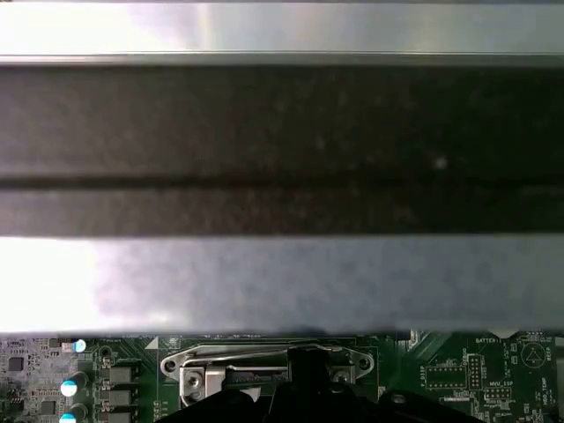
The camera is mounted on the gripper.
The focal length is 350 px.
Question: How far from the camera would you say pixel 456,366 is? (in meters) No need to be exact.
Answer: 0.17

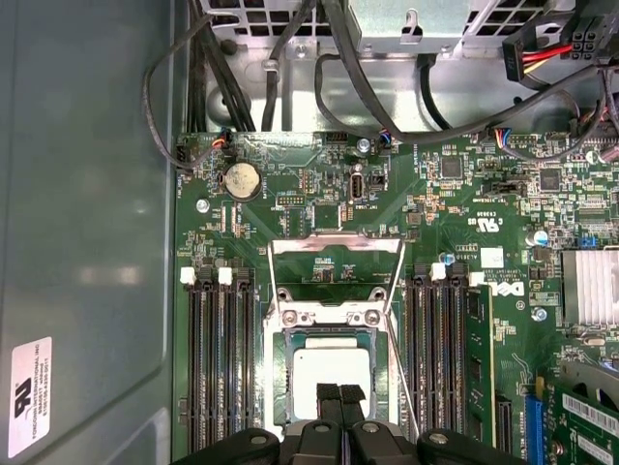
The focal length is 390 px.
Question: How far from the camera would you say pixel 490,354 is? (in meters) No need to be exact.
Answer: 0.19

